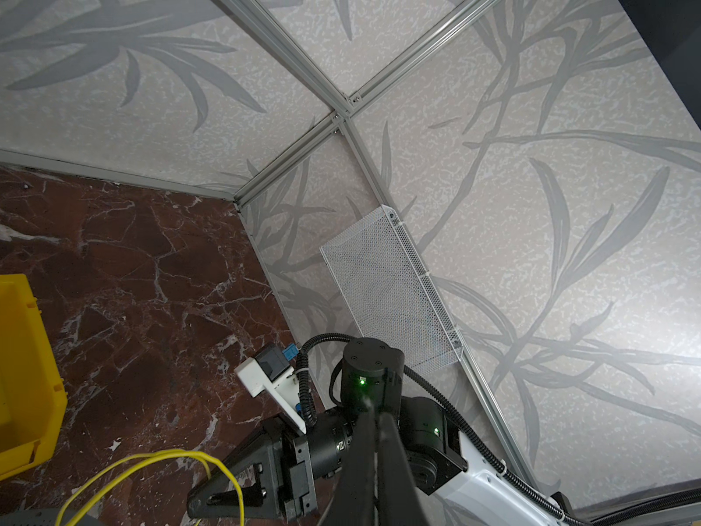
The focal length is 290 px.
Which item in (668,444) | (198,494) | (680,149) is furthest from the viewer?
(668,444)

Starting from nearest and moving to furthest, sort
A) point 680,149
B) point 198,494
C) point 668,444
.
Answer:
point 198,494, point 680,149, point 668,444

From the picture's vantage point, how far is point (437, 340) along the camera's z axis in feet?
2.197

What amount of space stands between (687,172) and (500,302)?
406mm

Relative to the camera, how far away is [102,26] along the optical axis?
40.1cm

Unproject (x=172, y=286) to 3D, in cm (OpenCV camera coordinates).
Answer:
(-32.5, 3.9, 57.7)

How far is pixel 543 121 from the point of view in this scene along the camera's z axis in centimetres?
59.0

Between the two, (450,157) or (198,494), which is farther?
(450,157)

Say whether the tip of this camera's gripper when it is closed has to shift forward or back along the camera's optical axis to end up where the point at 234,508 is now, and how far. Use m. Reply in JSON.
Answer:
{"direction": "forward", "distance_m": 0.189}

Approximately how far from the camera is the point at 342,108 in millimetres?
708

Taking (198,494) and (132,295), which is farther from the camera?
(132,295)

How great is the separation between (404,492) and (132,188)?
705 mm

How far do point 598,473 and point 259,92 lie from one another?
1028 millimetres

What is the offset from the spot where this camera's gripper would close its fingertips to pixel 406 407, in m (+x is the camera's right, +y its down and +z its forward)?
(0.062, 0.114, 0.260)

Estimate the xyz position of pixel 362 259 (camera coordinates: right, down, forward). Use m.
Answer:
(0.032, -0.008, 0.685)

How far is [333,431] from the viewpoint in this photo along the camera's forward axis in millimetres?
328

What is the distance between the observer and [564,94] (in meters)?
0.572

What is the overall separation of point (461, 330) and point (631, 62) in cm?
60.8

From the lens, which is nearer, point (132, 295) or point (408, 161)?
point (132, 295)

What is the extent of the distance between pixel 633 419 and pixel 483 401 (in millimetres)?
297

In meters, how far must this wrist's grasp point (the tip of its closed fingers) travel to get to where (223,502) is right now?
0.277

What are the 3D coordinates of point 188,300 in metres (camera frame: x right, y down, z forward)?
(-0.303, 0.066, 0.590)

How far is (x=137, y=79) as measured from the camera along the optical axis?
480mm

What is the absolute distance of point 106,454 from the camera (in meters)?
0.399

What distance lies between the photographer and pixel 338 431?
0.329 m

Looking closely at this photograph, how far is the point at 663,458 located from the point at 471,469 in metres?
0.562

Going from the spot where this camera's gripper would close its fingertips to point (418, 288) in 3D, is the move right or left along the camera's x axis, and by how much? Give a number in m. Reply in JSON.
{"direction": "right", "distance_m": 0.154}
